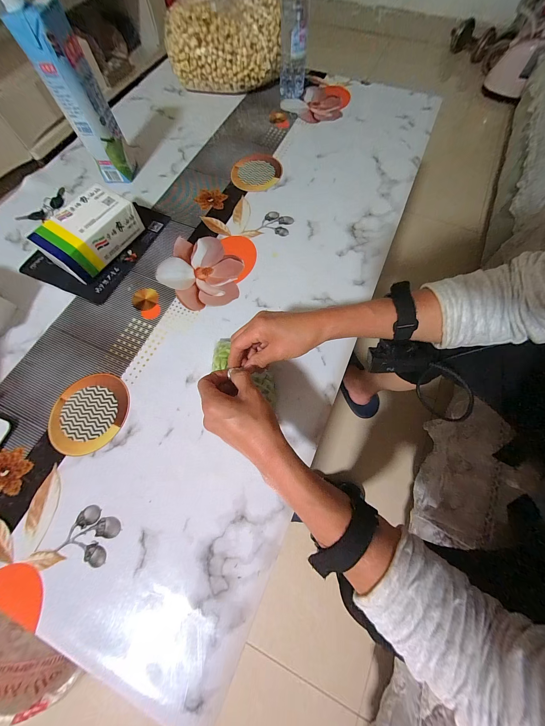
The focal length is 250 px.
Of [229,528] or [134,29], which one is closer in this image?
[229,528]

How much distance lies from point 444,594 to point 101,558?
378 mm

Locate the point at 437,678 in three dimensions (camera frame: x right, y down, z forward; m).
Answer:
(0.114, 0.218, 0.171)

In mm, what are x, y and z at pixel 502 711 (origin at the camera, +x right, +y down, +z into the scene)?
(141, 214, 152)

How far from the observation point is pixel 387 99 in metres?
0.675

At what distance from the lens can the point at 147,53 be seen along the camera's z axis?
176.6 cm

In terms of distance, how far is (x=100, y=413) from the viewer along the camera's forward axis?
1.245ft

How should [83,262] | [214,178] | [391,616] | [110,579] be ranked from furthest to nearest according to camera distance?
[214,178], [83,262], [110,579], [391,616]

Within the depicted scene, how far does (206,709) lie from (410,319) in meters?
0.485

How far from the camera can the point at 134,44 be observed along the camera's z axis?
1704mm

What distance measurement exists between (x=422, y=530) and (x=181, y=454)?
1.829 ft

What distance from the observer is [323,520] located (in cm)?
21.6

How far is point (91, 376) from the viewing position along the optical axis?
0.398 metres

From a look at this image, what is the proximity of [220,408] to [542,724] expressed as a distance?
0.909 feet

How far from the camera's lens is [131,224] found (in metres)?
0.464

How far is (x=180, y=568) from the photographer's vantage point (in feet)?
1.007

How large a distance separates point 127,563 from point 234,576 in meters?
0.137

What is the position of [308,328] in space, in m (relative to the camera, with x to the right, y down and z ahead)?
(0.042, -0.040, 0.288)

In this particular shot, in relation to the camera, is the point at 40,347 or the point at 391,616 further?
the point at 40,347

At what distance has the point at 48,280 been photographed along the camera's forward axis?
46.7cm

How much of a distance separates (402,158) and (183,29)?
614 mm

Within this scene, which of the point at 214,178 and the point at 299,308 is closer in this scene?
the point at 299,308

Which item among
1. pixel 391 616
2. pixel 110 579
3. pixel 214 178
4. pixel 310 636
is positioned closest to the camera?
pixel 391 616
